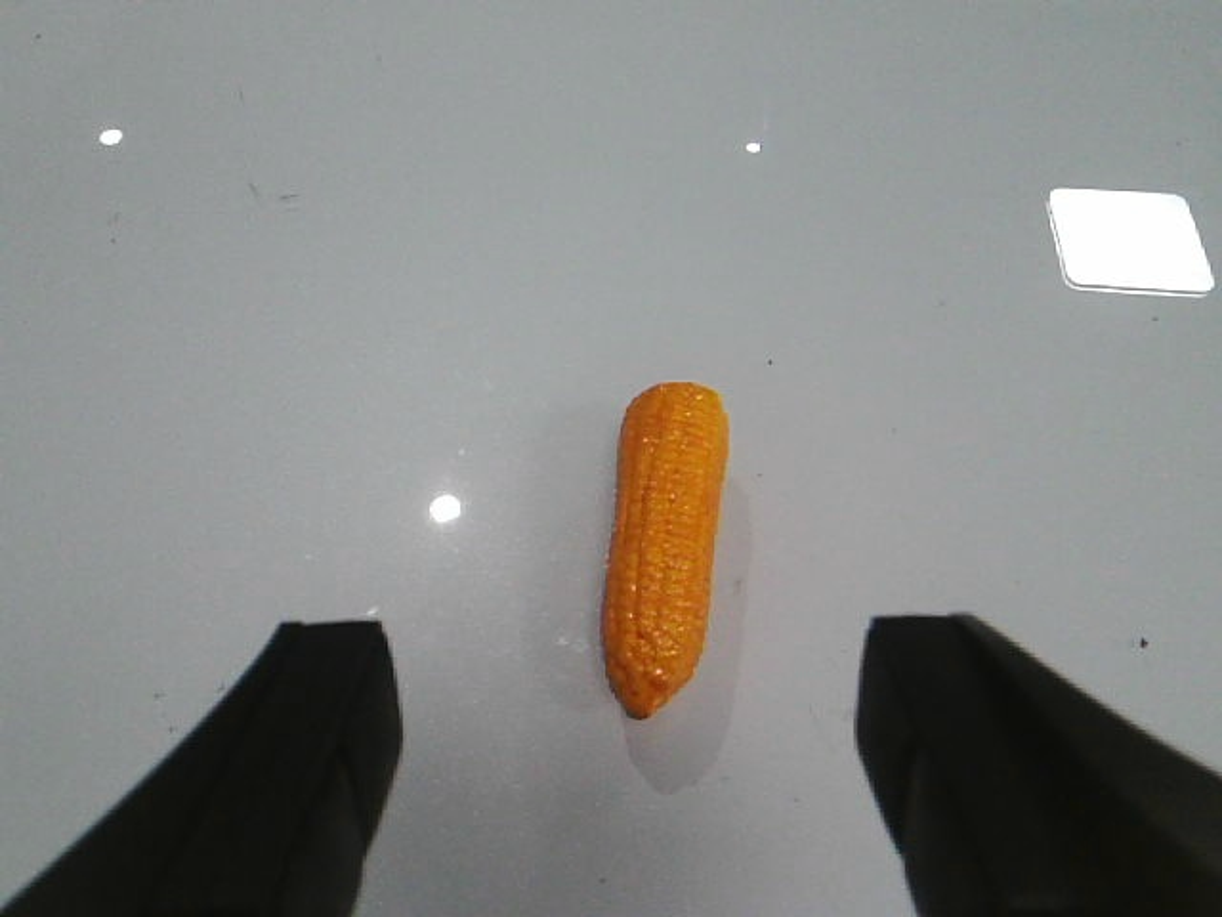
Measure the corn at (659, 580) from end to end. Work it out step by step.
Physical span ≈ 12.9 cm
Edges: (647, 714), (679, 383)
Span in pixels = √((679 - 647)² + (714 - 383)²) = 333 px
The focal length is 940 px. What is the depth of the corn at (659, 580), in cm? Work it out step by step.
Depth = focal length × physical span / span in pixels = 940 × 12.9 / 333 = 36.4 cm
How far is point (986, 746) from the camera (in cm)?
8.8
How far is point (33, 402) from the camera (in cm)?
43.5
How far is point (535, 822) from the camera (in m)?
0.324
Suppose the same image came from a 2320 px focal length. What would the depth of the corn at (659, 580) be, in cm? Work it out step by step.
Depth = focal length × physical span / span in pixels = 2320 × 12.9 / 333 = 89.9 cm
